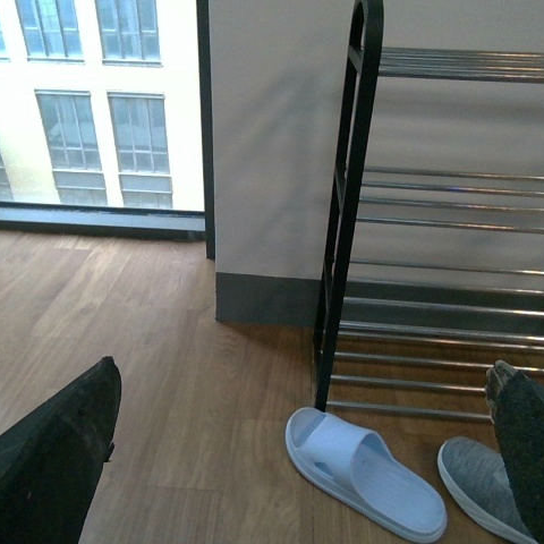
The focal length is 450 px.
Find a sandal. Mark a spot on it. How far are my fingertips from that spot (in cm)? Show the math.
Where the fingertips would meet: at (298, 374), depth ≈ 10.2 cm
Sandal: at (364, 473), depth ≈ 59.4 cm
Ahead = object depth - fingertip depth = 59.4 - 10.2 = 49.2 cm
Right of the fingertips ≈ 13.0 cm
Down from the fingertips ≈ 23.5 cm
Total distance = sqrt(ahead^2 + right^2 + down^2) = sqrt(49.2^2 + 13.0^2 + 23.5^2) = 56.1 cm
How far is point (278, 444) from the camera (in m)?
0.663
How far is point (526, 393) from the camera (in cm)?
8.4
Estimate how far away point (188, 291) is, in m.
1.003
